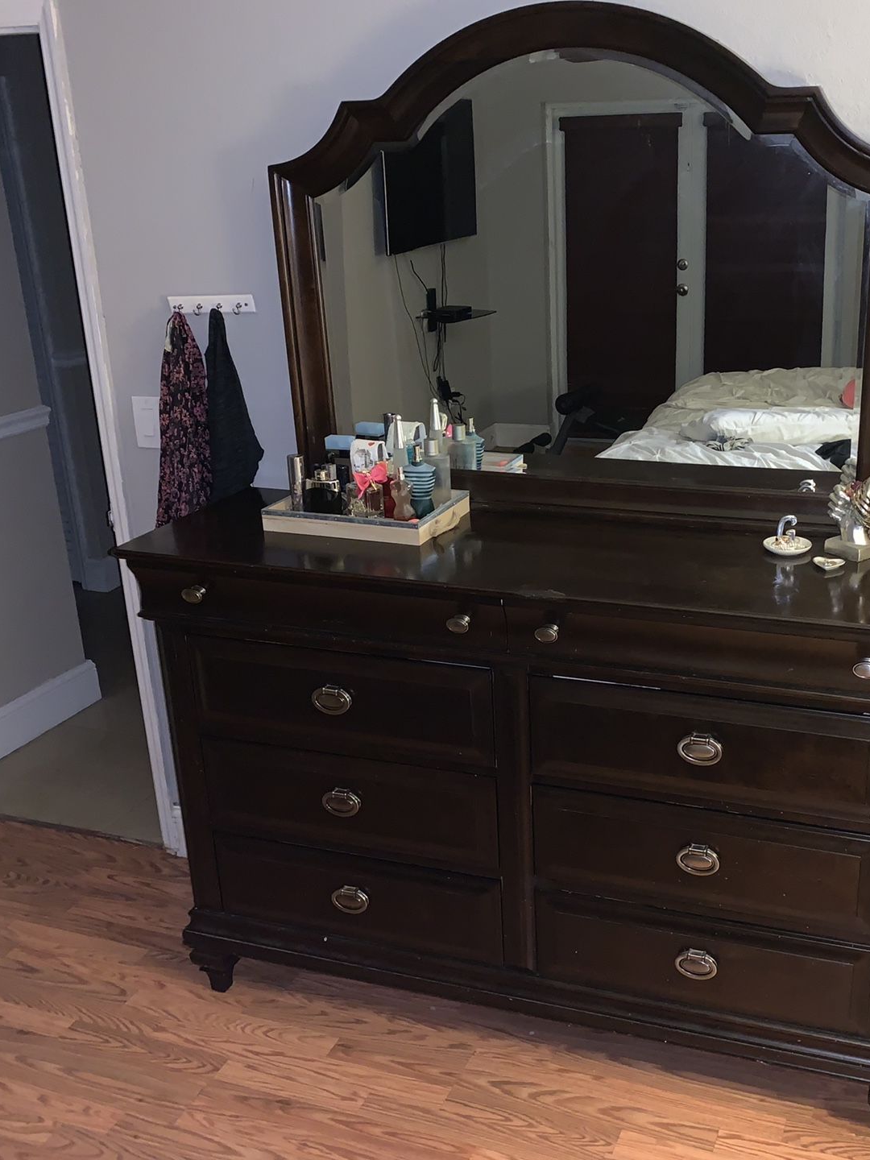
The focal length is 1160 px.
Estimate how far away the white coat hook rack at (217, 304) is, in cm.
258.6
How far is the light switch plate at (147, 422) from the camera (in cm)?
272.9
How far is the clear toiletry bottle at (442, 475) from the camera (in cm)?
235.4
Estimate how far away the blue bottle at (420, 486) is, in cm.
228.3
